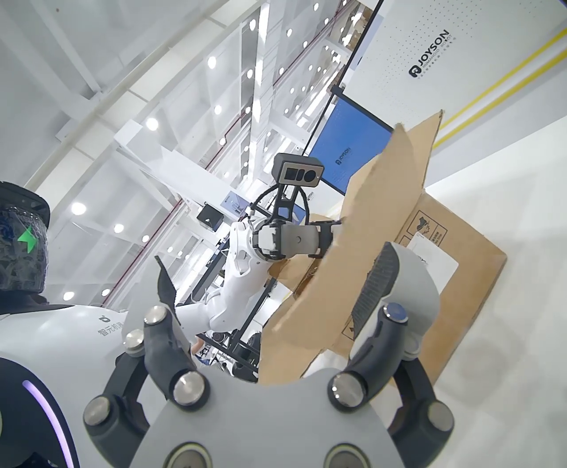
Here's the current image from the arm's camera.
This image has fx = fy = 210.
Q: Let me know the depth of the point at (504, 178). No need to be exact. Reply in plain English.
A: Depth: 1 ft.
Q: For my depth test, please say which of the point at (75, 167) and the point at (356, 354) is the farther object. Reply in plain English.
A: My answer is the point at (75, 167).
Q: Let me know whether the point at (369, 105) is farther from the camera than 3.1 ft. Reply YES or NO.
A: YES
